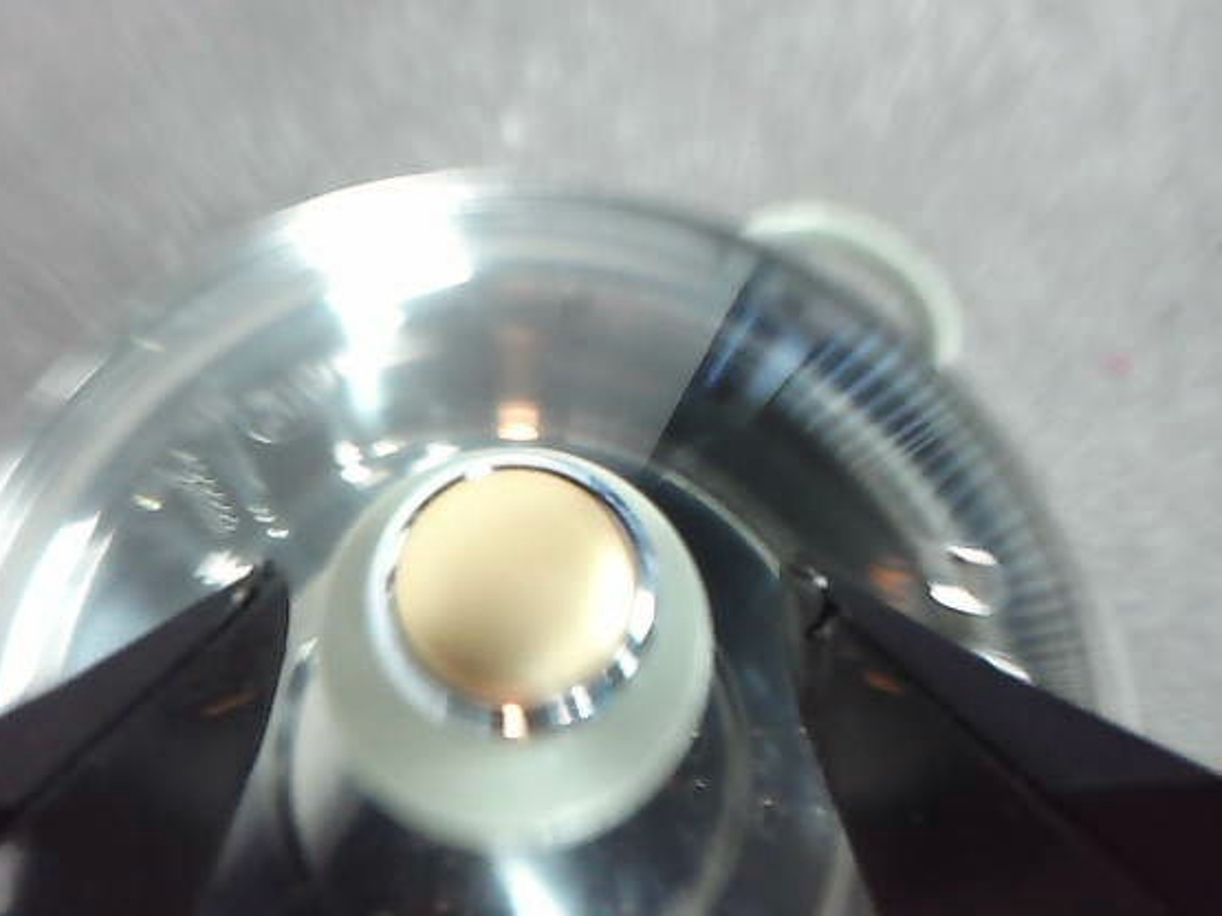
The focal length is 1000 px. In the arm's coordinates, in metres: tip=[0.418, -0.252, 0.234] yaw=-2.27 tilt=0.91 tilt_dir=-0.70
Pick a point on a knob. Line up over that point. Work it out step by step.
Knob: pixel (511, 661)
Spot straight below the gripper: (534, 652)
Error right in the image ≈ -0.004 m
Error up in the image ≈ -0.001 m
Image right, in the arm's axes = (cos(yaw), sin(yaw)) = (cos(-2.27), sin(-2.27)) = (-0.644, -0.765)
Image up, in the arm's axes = (-sin(yaw), cos(yaw)) = (0.765, -0.644)
Move = error right · image right + error up · image up = -0.004 · (-0.644, -0.765) + (-0.001) · (0.765, -0.644) = (0.002, 0.004) m
New position = tip + move = (0.418, -0.252) + (0.002, 0.004) = (0.420, -0.248) m
Length of the move = √(0.002² + 0.004²) = 0.004 m
Lined up already (within 0.02 m)? 0.004 < 0.02, so yes
